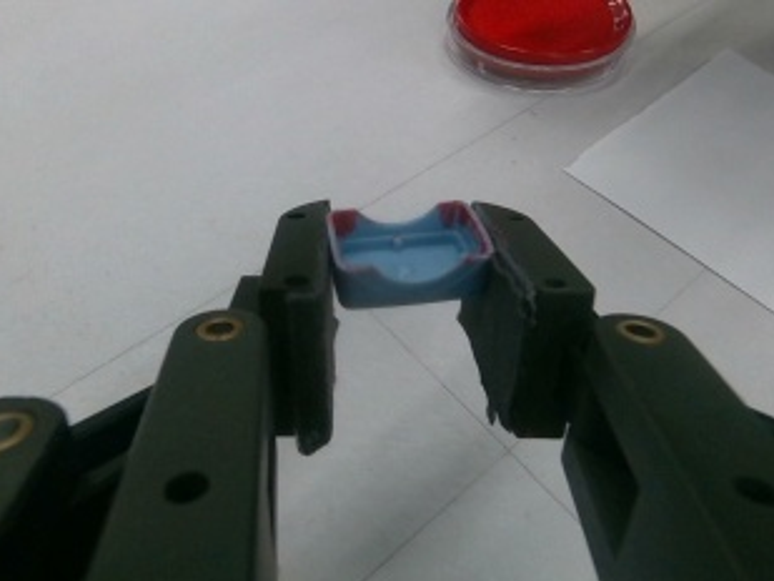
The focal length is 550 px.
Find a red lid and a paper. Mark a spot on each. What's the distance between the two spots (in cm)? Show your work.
Red lid: at (537, 31), depth ≈ 23.0 cm
Paper: at (747, 171), depth ≈ 19.5 cm
Gap in the image plane ≈ 9.4 cm
Depth gap = 23.0 - 19.5 = 3.5 cm
Total distance = √(gap in the image plane² + depth gap²) = √(9.4² + 3.5²) = 10.0 cm
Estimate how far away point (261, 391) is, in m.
0.065
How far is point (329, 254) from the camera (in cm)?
9.0
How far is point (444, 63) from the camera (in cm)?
24.1
